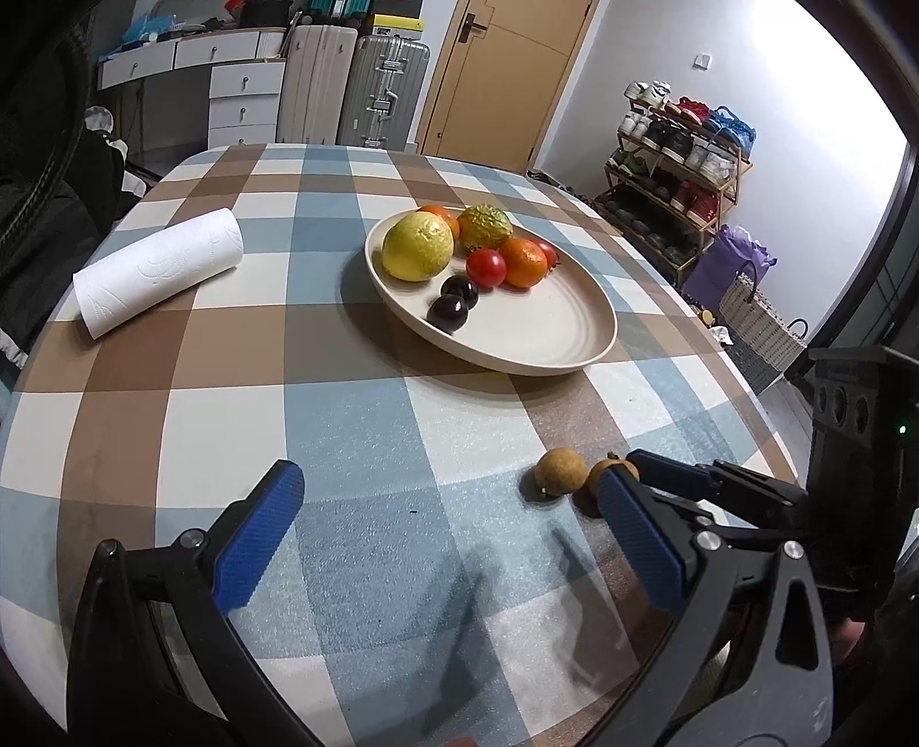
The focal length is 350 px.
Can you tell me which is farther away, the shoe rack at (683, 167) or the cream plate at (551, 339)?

The shoe rack is more distant.

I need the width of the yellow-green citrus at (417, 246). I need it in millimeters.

Something like 58 millimeters.

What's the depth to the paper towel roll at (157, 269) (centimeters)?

It's about 18.4 centimeters away.

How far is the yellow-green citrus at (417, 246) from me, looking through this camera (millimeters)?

About 262 millimeters.

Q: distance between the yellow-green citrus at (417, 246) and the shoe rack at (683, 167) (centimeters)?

Close to 190.6 centimeters.

